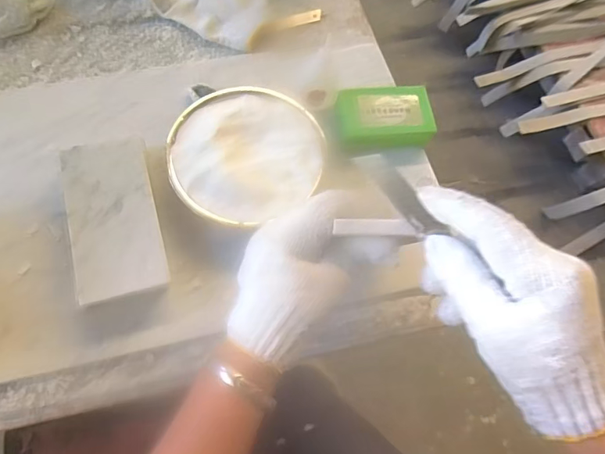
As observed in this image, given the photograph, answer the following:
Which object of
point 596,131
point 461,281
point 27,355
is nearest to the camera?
point 461,281

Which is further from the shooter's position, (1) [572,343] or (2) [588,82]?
(2) [588,82]

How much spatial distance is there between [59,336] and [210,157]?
206 mm

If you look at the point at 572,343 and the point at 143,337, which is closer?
the point at 572,343

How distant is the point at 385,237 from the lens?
1.030 ft

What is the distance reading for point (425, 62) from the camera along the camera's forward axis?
5.269 feet

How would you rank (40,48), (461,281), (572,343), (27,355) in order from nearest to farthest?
1. (572,343)
2. (461,281)
3. (27,355)
4. (40,48)

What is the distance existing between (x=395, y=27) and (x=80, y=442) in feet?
4.950

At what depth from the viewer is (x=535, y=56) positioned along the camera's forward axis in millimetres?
1420

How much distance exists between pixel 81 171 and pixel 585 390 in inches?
15.63

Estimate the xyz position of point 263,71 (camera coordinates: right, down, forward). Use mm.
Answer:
(-44, -175, 515)

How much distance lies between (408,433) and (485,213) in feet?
3.399

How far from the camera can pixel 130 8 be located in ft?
1.764

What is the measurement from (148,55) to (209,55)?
71 mm

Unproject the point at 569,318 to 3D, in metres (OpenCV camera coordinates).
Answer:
(0.134, 0.045, 0.258)

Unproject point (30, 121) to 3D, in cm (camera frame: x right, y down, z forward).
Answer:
(-28.8, -11.2, 46.4)

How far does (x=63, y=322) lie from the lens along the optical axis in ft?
1.307

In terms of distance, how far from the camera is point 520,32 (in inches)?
56.56

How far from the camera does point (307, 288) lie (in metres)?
0.307

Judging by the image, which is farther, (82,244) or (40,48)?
(40,48)

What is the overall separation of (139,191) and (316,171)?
0.544 feet

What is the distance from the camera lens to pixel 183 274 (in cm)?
43.0

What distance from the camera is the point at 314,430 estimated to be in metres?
0.598
